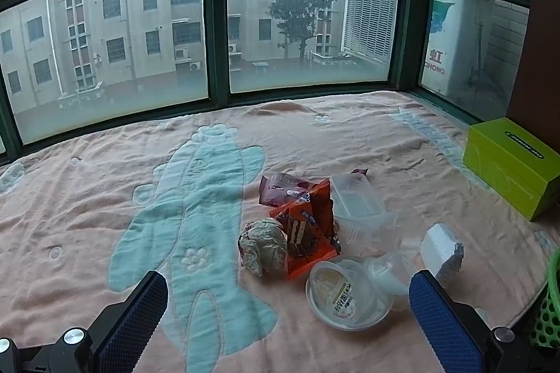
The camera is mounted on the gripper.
Query: How wide does the hand have to open to take the crumpled paper ball seen at 262,251?
Result: 53 millimeters
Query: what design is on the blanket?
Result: It has a big light blue cactus-like shape with a small flower on it.
Query: At what distance from the camera does the object seen at 281,187 appear?
Result: 434 millimeters
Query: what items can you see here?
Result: A crumpled ball, some snack wrappers, clear plastic containers, a white block-like piece, a green box and part of a green basket, all on a blanket by a window.
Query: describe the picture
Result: A gripper is held over a pile of wrappers and clear plastic containers on a blanket beside a window that looks out on a pale building.
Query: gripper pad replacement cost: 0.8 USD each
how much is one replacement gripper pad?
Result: 0.8 USD
